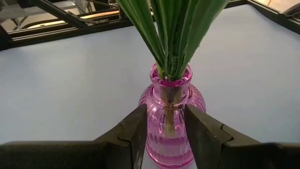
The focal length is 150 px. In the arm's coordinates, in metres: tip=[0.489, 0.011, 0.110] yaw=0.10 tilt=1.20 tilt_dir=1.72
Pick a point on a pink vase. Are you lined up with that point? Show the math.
Pink vase: at (170, 119)
Where the gripper would land if it went straight down: (166, 110)
Gap right in the image ~ 0.002 m
Gap up in the image ~ -0.001 m
Image right, in the arm's axes = (cos(yaw), sin(yaw)) = (cos(0.10), sin(0.10)) = (0.995, 0.100)
Image up, in the arm's axes = (-sin(yaw), cos(yaw)) = (-0.100, 0.995)
Move = gap right * image right + gap up * image up = 0.002 * (0.995, 0.100) + (-0.001) * (-0.100, 0.995) = (0.002, -0.001) m
Goal = tip + move = (0.489, 0.011) + (0.002, -0.001) = (0.491, 0.010) m
Length of the move = sqrt(0.002**2 + (-0.001)**2) = 0.002 m
Lined up (within 0.02 m)? 0.002 < 0.02, so yes
